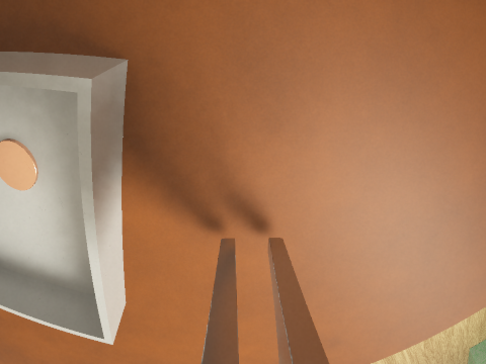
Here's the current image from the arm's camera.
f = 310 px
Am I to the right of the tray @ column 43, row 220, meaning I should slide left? yes
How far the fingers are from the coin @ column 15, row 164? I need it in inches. 4.3 in
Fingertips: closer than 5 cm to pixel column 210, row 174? yes
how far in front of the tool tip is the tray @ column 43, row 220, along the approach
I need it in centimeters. 0.5 cm
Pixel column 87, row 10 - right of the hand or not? no
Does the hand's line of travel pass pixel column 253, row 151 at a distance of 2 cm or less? no
